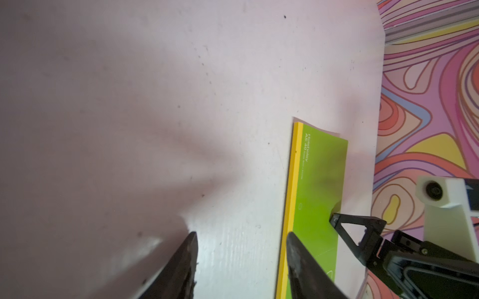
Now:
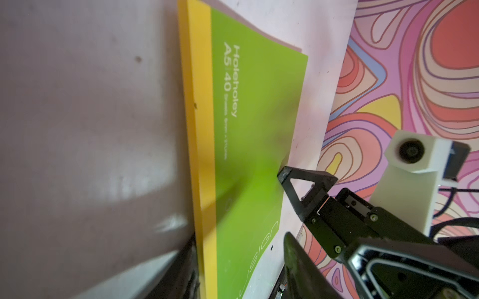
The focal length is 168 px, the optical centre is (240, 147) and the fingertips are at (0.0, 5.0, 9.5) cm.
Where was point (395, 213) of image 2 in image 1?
[442, 245]
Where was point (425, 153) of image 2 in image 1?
[443, 191]
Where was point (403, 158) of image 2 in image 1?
[431, 197]
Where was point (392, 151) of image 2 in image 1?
[420, 192]
